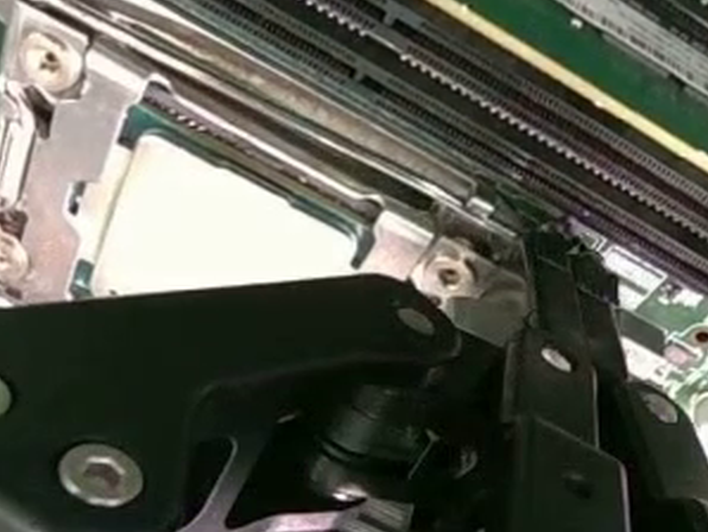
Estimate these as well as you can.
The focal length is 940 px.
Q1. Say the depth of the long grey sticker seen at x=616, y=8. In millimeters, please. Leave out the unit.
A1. 112

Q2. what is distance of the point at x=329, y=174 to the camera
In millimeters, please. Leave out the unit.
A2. 152

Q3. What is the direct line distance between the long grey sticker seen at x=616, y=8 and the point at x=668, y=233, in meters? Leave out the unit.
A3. 0.04

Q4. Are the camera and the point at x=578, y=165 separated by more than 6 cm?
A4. Yes.

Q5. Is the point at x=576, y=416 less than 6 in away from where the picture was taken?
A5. Yes.

